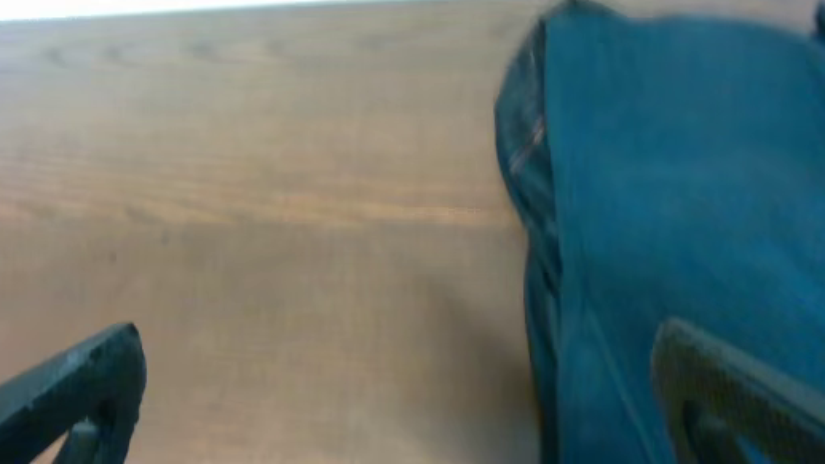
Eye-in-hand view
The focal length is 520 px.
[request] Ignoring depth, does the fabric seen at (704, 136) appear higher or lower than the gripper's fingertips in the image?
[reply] higher
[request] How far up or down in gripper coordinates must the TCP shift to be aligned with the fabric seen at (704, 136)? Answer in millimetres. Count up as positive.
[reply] -52
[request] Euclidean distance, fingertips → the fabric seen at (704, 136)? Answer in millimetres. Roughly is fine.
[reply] 345
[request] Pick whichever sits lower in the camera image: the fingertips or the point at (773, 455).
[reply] the point at (773, 455)
